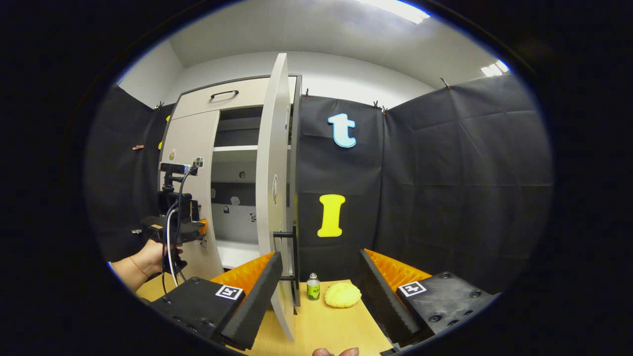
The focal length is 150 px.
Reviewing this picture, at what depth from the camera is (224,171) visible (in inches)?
24.02

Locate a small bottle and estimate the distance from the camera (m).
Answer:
(313, 288), 0.581 m

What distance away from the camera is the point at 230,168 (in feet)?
2.016

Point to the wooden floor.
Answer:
(321, 326)

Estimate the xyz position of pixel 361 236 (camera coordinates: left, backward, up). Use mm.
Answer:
(-289, -904, -345)

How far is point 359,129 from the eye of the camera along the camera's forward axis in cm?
83.1

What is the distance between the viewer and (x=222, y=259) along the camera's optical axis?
0.450m

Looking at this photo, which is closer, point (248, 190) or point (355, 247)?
point (248, 190)

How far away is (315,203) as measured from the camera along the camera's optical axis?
812mm

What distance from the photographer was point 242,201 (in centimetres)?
64.9

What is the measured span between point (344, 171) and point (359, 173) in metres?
0.098

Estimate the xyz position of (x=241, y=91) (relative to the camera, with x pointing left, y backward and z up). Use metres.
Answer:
(0.273, -0.357, 0.406)

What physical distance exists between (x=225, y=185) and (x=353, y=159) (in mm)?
709

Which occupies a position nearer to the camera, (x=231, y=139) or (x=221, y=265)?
(x=221, y=265)

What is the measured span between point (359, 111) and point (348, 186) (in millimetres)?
563

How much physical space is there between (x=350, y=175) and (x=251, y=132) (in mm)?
598

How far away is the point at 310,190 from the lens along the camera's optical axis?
2.625 ft

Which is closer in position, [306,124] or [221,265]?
[221,265]

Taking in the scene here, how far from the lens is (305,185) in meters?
0.791
